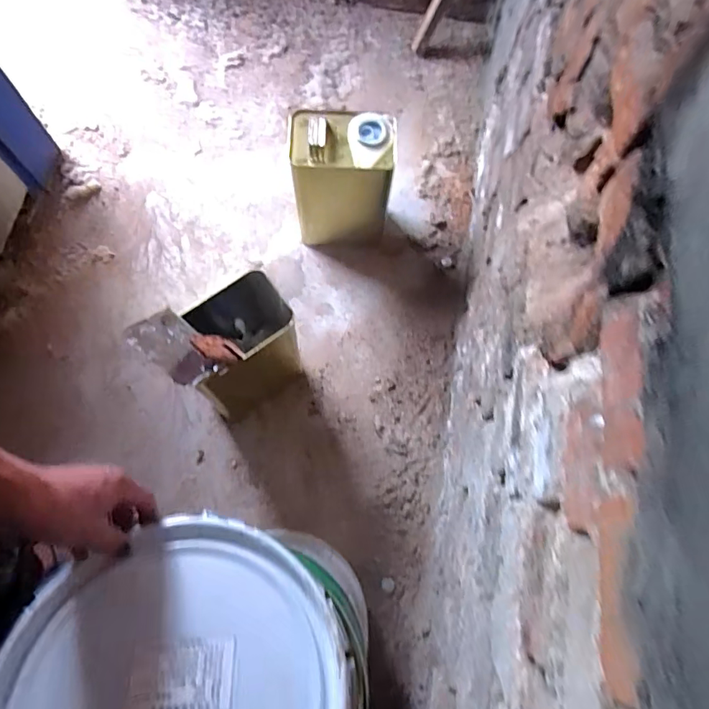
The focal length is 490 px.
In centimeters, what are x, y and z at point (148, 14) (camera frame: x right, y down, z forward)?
(-46.2, -76.1, 109.8)

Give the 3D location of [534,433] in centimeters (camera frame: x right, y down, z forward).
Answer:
(17.3, 7.6, 47.1)

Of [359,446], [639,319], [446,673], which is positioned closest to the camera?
[639,319]

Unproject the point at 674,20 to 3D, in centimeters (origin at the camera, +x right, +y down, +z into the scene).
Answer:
(23.6, -24.6, 36.2)

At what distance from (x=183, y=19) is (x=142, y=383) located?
80.4 cm

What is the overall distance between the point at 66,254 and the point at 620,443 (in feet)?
3.259

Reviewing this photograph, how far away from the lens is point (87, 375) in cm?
88.3

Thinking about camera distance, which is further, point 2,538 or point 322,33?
point 322,33

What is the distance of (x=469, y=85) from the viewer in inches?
40.44

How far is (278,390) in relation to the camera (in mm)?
866

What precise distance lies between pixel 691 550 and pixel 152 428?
802mm

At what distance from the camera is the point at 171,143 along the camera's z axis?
3.371 feet

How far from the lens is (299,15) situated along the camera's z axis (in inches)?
41.68

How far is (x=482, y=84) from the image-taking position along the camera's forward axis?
3.334 feet

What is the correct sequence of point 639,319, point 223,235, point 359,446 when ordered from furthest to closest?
point 223,235, point 359,446, point 639,319

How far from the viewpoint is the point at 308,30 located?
3.454 feet

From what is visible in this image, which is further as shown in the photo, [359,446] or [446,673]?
[359,446]

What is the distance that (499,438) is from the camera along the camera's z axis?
0.576 meters

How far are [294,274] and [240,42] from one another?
540mm

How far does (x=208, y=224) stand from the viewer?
3.165ft

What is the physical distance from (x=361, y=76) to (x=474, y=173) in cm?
31.7

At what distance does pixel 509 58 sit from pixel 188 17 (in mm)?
699

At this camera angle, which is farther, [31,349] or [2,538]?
[31,349]
